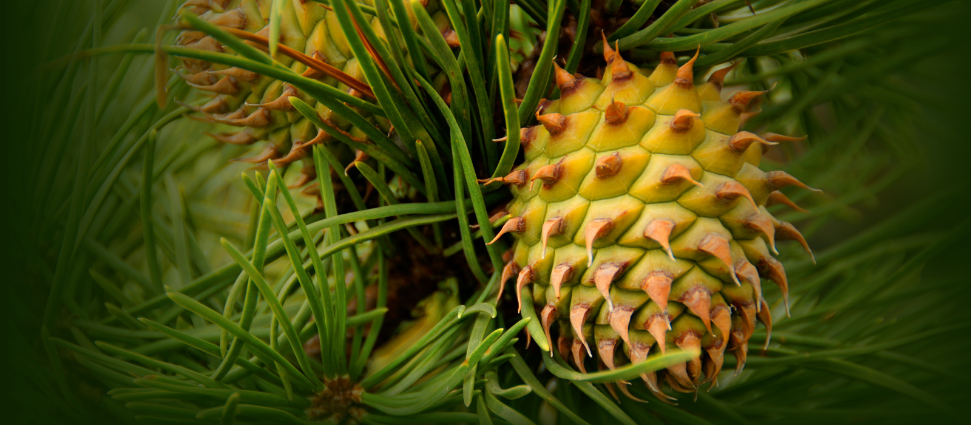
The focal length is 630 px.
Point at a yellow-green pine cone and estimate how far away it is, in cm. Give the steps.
Position in the image: (646, 220)
Endpoints: (608, 45), (675, 389)
Apparent span = sqrt((675 - 608)^2 + (389 - 45)^2) = 350 px
True span: about 8.0 cm
Distance = focal length * true span / apparent span = 630 * 8.0 / 350 = 14.4 cm
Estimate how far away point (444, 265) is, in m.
0.197
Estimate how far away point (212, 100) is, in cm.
17.7
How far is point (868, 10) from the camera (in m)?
0.161
